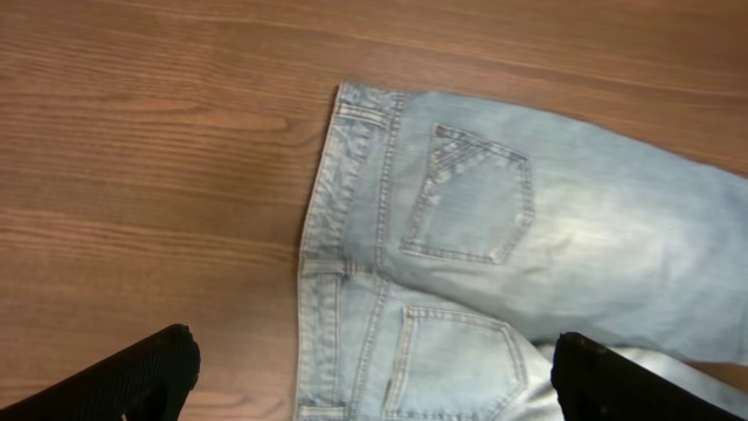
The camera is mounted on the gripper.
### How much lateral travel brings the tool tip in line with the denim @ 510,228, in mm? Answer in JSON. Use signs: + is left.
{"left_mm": -143}

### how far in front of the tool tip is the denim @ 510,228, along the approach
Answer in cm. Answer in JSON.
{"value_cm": 28.4}

